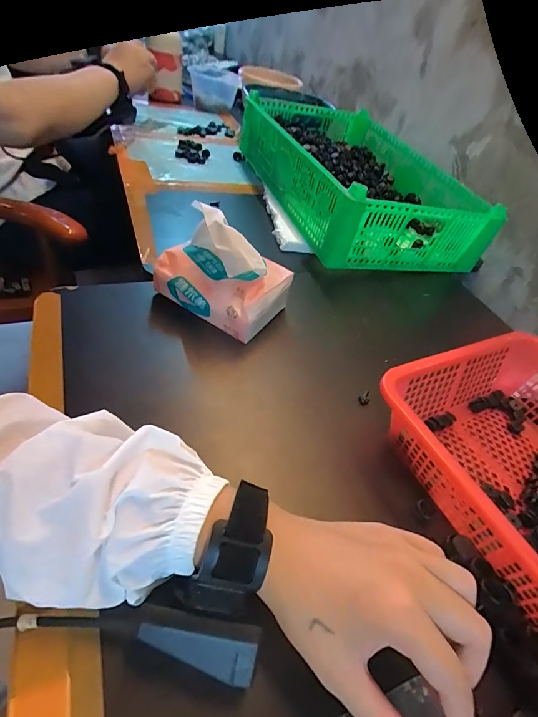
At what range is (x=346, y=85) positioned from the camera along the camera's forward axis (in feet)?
3.22

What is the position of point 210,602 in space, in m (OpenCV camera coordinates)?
(-0.034, 0.139, 0.215)

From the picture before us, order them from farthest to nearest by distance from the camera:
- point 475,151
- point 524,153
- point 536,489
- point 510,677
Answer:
point 475,151, point 524,153, point 536,489, point 510,677

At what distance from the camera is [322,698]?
223 millimetres

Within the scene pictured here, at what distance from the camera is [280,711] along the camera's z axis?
0.22 meters

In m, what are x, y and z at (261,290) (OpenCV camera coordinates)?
(-0.008, -0.074, 0.410)

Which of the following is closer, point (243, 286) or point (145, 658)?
point (145, 658)

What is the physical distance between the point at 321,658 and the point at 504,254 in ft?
2.26

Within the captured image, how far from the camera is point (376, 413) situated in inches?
15.19

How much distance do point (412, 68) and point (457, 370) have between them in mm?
766

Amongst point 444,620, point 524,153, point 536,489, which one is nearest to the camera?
point 444,620

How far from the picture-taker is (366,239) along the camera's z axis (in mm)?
530

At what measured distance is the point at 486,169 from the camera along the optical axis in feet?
2.16

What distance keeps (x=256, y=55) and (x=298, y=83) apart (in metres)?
0.84

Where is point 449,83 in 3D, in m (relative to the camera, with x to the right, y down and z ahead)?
(0.342, -0.523, 0.718)

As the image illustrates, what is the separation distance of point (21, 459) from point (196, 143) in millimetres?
793

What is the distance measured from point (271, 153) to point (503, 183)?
403 millimetres

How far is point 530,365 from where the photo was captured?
1.320 ft

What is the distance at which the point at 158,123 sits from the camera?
82.5cm

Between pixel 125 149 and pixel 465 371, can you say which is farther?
pixel 125 149

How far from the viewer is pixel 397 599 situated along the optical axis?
193 mm

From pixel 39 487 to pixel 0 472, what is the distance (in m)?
0.02

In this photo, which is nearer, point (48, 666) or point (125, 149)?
point (48, 666)
